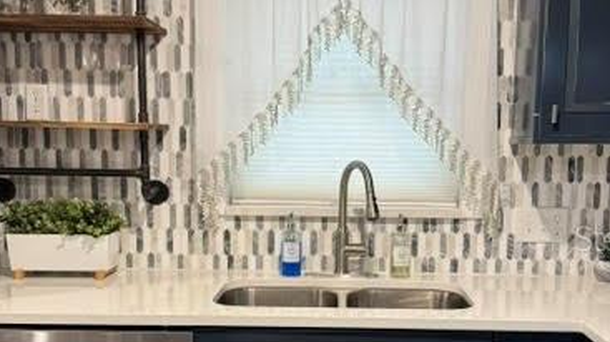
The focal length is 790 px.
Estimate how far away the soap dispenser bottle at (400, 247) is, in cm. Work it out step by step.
Edge pixels: (403, 219), (401, 277)
Physical span ≈ 20.3 cm
Apparent span = sqrt((403 - 401)^2 + (277 - 219)^2) = 58 px
Distance = focal length * physical span / apparent span = 790 * 20.3 / 58 = 276.5 cm
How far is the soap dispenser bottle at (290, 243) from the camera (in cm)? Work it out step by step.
Edge pixels: (291, 215), (290, 277)
Physical span ≈ 21.5 cm
Apparent span = sqrt((291 - 290)^2 + (277 - 215)^2) = 62 px
Distance = focal length * physical span / apparent span = 790 * 21.5 / 62 = 274.0 cm
